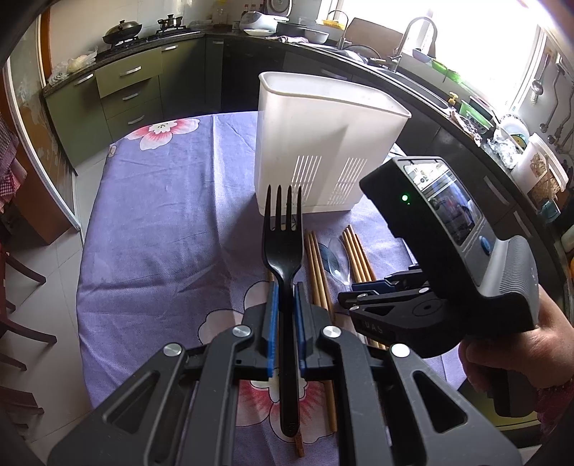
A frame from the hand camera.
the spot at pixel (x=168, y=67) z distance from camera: 1.104 meters
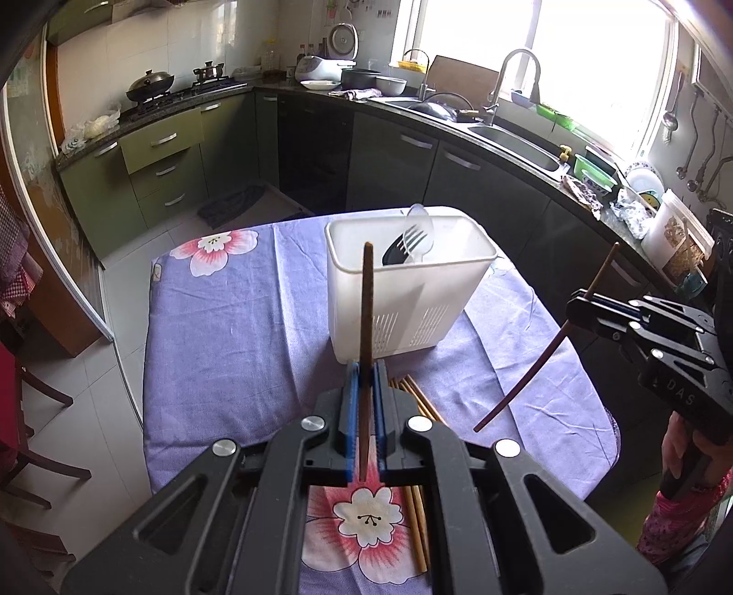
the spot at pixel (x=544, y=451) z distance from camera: 0.262 meters
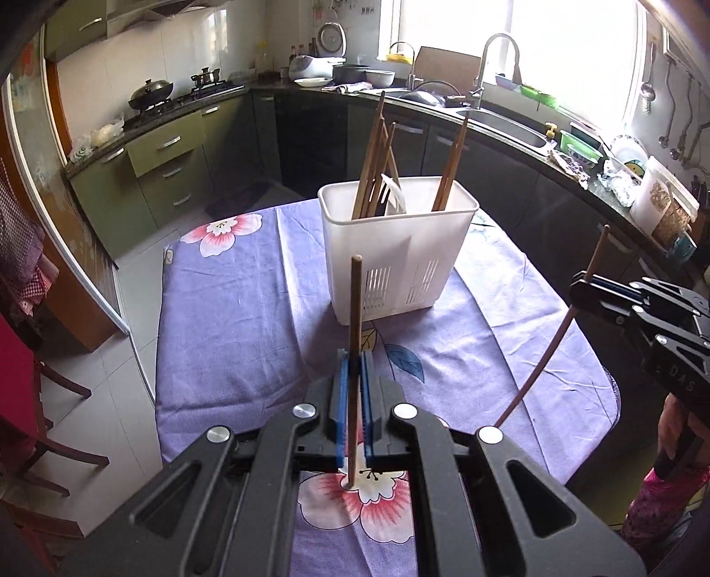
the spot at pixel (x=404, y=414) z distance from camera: 0.078 meters
